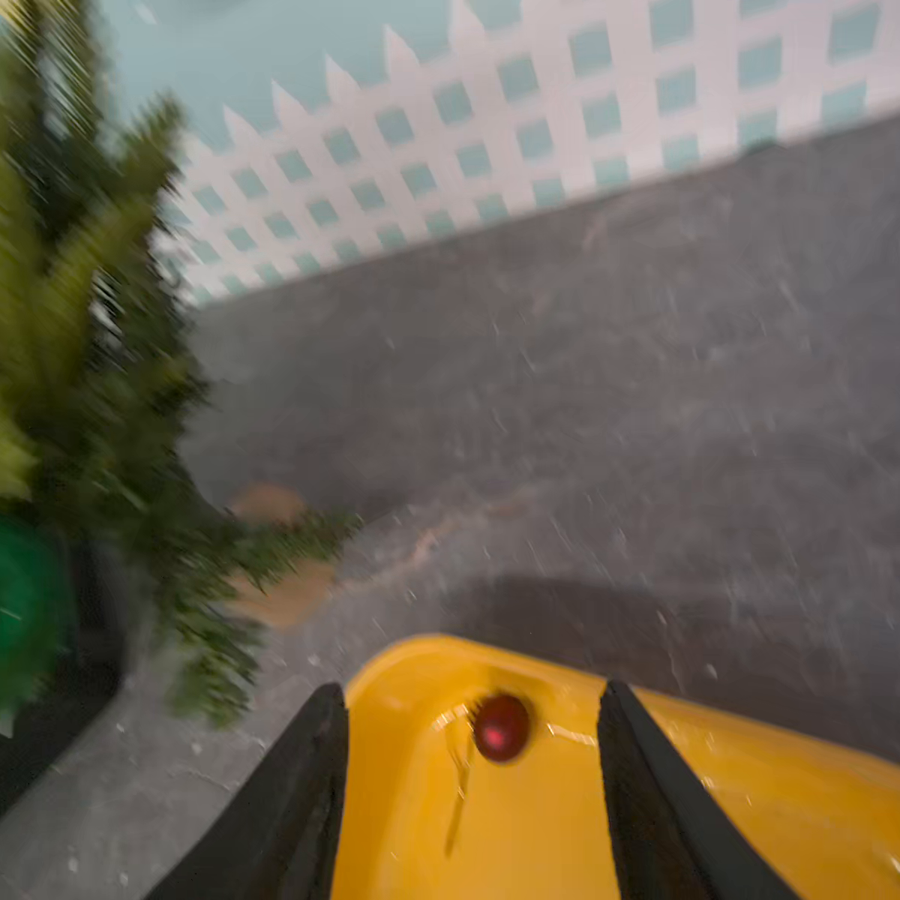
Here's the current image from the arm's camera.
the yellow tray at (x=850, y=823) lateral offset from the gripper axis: 5 inches to the right.
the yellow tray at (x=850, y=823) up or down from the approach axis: Down.
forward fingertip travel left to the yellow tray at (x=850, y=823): 2 inches.
